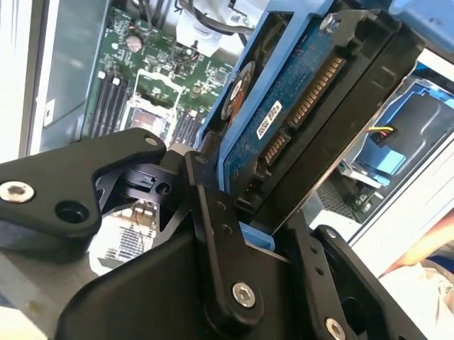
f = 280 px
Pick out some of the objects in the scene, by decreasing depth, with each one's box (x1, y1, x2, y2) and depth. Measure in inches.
1. black RAM slot: [172, 114, 186, 144], 17.6 in
2. black RAM slot: [175, 114, 190, 143], 17.6 in
3. black RAM slot: [180, 116, 195, 144], 17.4 in
4. black RAM slot: [112, 81, 128, 132], 17.3 in
5. black RAM slot: [98, 83, 121, 137], 17.0 in
6. black RAM slot: [96, 83, 118, 137], 16.9 in
7. black RAM slot: [105, 80, 128, 135], 16.3 in
8. black RAM slot: [89, 75, 112, 138], 16.1 in
9. green circuit board: [82, 8, 233, 137], 16.1 in

